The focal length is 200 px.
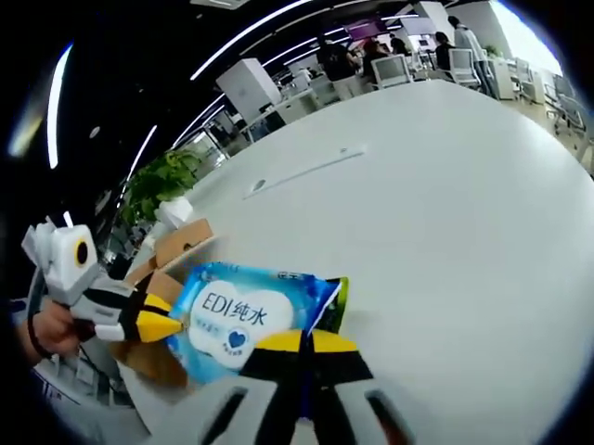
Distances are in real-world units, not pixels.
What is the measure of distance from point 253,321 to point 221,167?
1110mm

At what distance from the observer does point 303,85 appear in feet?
13.213

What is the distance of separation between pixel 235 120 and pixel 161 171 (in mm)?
5651

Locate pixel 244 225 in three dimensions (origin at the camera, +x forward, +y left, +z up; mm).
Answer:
(348, 113, 24)

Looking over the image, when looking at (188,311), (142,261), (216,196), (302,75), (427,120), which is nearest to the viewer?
(188,311)

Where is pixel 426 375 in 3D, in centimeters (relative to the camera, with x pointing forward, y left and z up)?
(8.9, -8.1, -9.2)

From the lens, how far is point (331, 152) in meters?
0.368

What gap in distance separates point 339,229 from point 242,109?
573.5cm

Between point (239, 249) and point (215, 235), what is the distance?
0.130 meters

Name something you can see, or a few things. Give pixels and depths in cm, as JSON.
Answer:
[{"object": "potted plant", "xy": [162, 181], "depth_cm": 53.2}, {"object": "box", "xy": [176, 246], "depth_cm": 26.4}, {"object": "table", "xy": [445, 185], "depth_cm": 17.5}, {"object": "pack", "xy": [239, 313], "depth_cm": 13.3}, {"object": "dark green strip", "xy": [337, 298], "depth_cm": 12.2}]

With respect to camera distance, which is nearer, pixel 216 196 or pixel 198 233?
pixel 198 233

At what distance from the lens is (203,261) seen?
1.139 feet

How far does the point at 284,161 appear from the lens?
46.9 cm

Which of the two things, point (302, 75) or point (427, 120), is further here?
point (302, 75)

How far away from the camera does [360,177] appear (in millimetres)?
265

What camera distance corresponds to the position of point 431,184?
0.189 meters

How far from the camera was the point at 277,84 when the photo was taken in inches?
175.98

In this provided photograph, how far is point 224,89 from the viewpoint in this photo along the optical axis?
3.853 m
